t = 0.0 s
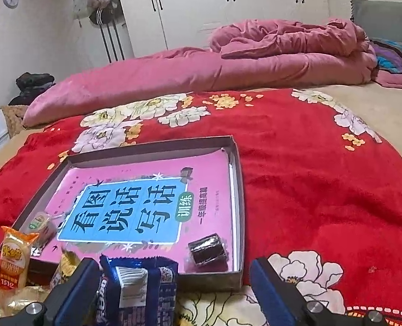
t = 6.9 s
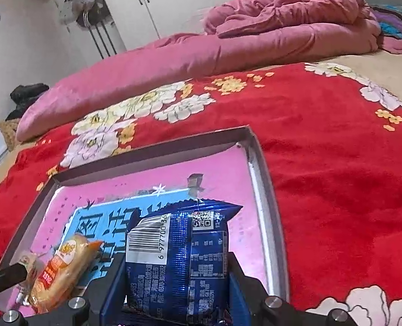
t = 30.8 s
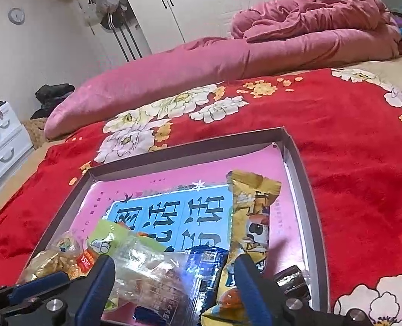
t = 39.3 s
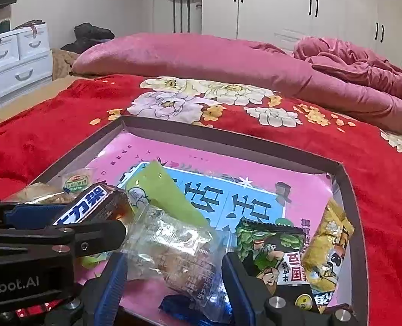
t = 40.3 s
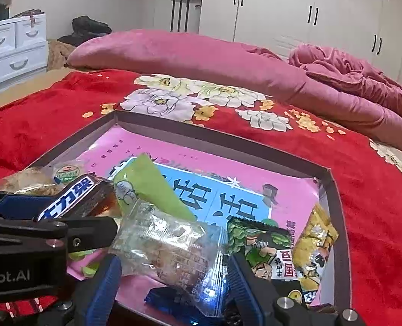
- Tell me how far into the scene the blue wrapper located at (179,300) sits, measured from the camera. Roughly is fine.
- about 126 millimetres
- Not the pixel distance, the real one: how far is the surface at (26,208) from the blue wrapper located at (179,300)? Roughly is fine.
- about 121 millimetres
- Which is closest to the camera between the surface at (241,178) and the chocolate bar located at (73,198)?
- the chocolate bar located at (73,198)
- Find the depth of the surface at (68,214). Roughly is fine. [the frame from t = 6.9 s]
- about 269 millimetres
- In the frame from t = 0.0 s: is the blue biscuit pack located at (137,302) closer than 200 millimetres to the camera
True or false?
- true
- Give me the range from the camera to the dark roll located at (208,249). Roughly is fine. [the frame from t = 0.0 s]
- about 191 millimetres
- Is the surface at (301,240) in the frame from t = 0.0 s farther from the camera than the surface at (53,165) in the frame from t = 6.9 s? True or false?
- false
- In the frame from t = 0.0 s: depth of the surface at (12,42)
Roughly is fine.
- about 1580 millimetres
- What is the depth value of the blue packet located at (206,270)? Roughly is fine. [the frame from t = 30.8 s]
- about 151 millimetres
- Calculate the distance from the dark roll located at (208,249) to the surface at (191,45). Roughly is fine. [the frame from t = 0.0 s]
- about 2638 millimetres
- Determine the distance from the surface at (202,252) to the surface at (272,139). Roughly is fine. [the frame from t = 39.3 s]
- about 246 millimetres
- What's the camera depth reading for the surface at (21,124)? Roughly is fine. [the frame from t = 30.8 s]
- about 1346 millimetres
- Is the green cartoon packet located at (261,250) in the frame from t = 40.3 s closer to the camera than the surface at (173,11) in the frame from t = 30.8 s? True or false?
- true
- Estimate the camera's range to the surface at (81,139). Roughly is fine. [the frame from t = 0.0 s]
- about 493 millimetres
